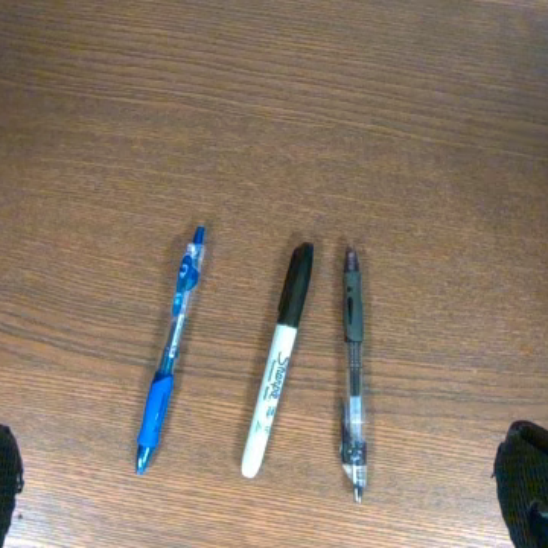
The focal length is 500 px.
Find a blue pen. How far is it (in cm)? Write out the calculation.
Location: (189, 274)
Endpoints: (140, 474), (201, 226)
Size in pixels = √((201 − 140)² + (474 − 226)²) = 255 px
Actual size ≈ 14.5 cm
Distance = focal length × actual size / size in pixels = 500 × 14.5 / 255 = 28.4 cm
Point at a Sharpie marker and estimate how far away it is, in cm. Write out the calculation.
Location: (300, 265)
Endpoints: (250, 476), (306, 244)
Size in pixels = √((306 − 250)² + (476 − 244)²) = 239 px
Actual size ≈ 13.5 cm
Distance = focal length × actual size / size in pixels = 500 × 13.5 / 239 = 28.2 cm
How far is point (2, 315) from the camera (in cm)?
29.3
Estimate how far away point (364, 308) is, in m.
0.294
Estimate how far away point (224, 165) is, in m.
0.308
